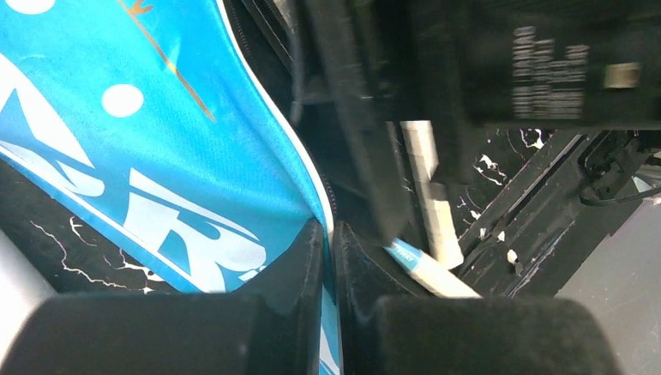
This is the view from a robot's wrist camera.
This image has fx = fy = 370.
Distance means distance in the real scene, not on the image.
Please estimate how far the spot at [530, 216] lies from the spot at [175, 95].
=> ~38.5 cm
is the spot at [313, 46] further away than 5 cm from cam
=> yes
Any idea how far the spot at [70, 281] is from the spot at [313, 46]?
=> ~28.2 cm
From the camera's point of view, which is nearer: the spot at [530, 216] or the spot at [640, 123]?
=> the spot at [640, 123]
